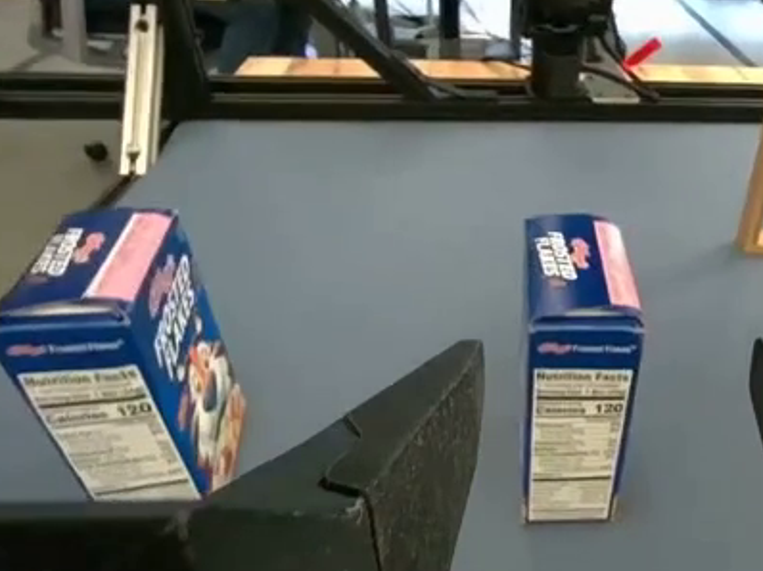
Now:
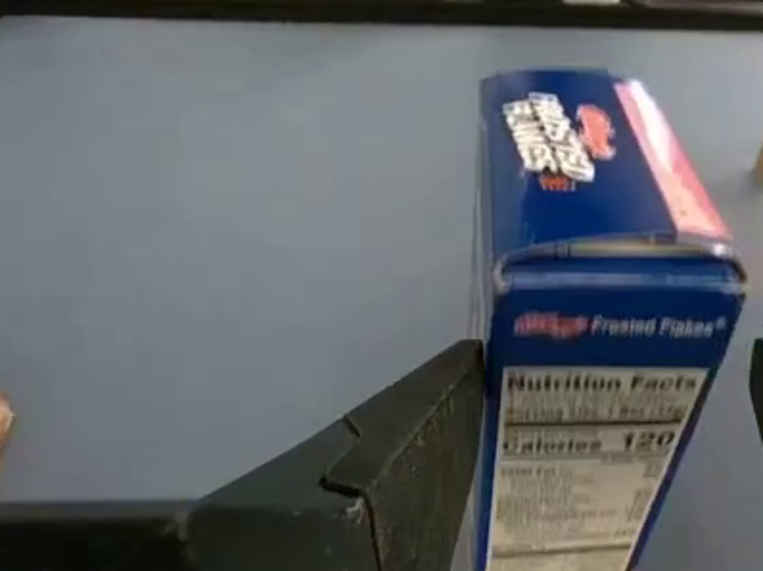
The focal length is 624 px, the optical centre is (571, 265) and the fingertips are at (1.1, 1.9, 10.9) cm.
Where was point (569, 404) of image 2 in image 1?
[567, 387]
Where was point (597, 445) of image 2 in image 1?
[583, 410]
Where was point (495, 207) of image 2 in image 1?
[531, 292]
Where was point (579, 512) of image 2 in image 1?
[578, 452]
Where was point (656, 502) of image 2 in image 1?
[621, 448]
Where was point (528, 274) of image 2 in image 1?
[544, 325]
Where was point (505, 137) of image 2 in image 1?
[535, 256]
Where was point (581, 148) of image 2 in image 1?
[572, 263]
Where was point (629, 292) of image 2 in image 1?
[590, 332]
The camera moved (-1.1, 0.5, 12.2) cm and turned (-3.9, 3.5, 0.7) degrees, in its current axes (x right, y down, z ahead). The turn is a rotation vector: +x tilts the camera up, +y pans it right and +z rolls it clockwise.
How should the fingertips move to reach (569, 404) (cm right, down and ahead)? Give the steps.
In image 1: (567, 387)
Lens distortion: small
With the camera's turn undone = (567, 387) rotated by (3.9, -3.5, -0.7) degrees = (530, 344)
Disparity in y = 344 - 404 = -60 px
Pixels from centre = 344 - 265 = 79 px
Depth = (focal length × move down - pixels from centre × move ahead) / disparity = (624 × 0.5 - 79 × 12.2) / (-60) = (312 - 963.8) / (-60) = -651.8 / (-60) = 10.9 cm
Right of the camera = (x - centre x) × depth / focal length = (569 - 571) × 10.9 / 624 = 0.0 cm
Down from the camera = (y - centre y) × depth / focal length = (404 - 265) × 10.9 / 624 = 2.4 cm
Offset = (right, down, depth) - fingertips = (0.0, 2.4, 10.9) - (1.1, 1.9, 10.9) = (-1.1, 0.5, 0.0) cm
Would the fingertips close on that exact spot? yes
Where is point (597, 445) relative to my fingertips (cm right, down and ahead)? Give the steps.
In image 1: (583, 410)
Lens distortion: small
With the camera's turn undone = (583, 410) rotated by (3.9, -3.5, -0.7) degrees = (546, 366)
Disparity in y = 366 - 445 = -79 px
Pixels from centre = 366 - 265 = 101 px
Depth = (focal length × move down - pixels from centre × move ahead) / disparity = (624 × 0.5 - 101 × 12.2) / (-79) = (312 - 1232.2) / (-79) = -920.2 / (-79) = 11.6 cm
Right of the camera = (x - centre x) × depth / focal length = (597 - 571) × 11.6 / 624 = 0.5 cm
Down from the camera = (y - centre y) × depth / focal length = (445 - 265) × 11.6 / 624 = 3.3 cm
Offset = (right, down, depth) - fingertips = (0.5, 3.3, 11.6) - (1.1, 1.9, 10.9) = (-0.6, 1.4, 0.7) cm
Would the fingertips close on that exact spot? maybe
